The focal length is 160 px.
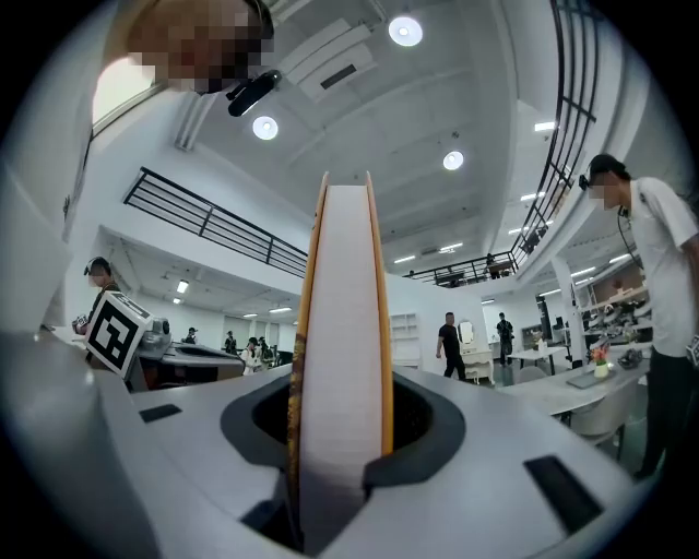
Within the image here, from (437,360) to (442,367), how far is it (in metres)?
0.21

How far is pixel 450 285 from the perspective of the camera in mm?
5633

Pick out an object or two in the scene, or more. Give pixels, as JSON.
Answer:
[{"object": "book", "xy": [341, 329]}]

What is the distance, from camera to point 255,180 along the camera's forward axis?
344.4 centimetres

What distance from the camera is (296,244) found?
4484 millimetres

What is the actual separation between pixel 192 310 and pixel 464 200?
1162.5 cm

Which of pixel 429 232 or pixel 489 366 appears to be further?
pixel 429 232

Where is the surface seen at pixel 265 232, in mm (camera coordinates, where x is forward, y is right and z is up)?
(3595, -1876, 1188)

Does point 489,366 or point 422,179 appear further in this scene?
point 422,179

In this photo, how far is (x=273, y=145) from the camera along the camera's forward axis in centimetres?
345.1

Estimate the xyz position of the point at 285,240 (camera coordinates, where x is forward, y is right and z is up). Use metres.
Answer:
(4.181, -1.592, 1.105)

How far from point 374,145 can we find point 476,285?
526.0 cm

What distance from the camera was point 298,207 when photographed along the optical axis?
4.64 m

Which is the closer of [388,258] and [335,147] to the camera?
[335,147]

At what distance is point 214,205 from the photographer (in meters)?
2.60

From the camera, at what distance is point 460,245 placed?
291.66 inches

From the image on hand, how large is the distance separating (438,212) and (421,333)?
4.85m

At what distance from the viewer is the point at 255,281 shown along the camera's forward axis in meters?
3.06
